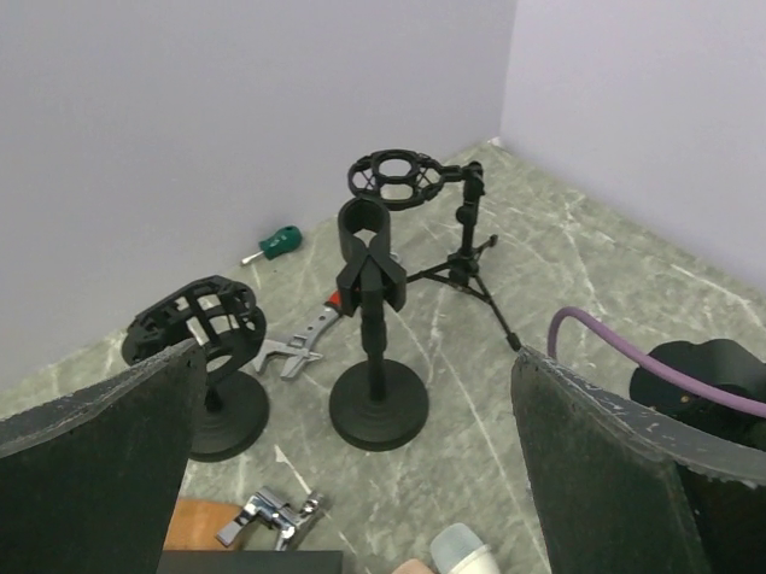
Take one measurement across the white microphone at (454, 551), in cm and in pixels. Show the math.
Real size ≈ 4.9 cm
Endpoints: (431, 551), (489, 551)
Size in the image = 489 − 431 = 58 px
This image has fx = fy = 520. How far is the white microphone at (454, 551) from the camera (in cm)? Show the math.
Depth = focal length × real size ÷ size in the image = 520 × 4.9 ÷ 58 = 43.9 cm
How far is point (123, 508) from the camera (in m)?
0.10
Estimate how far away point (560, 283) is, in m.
0.69
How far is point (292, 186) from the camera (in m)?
0.72
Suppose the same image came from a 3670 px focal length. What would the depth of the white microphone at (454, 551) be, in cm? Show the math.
Depth = focal length × real size ÷ size in the image = 3670 × 4.9 ÷ 58 = 310.1 cm
